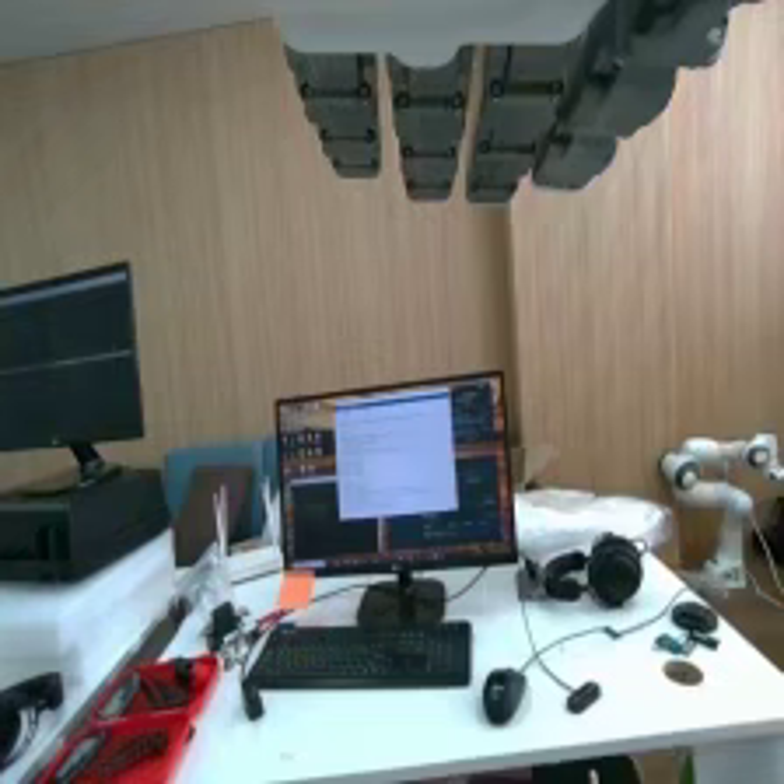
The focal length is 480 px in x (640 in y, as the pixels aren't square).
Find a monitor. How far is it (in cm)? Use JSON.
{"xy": [411, 477], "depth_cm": 108.0}
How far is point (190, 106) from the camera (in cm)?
262.0
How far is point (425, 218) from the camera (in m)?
2.654
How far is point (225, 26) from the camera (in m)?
2.561
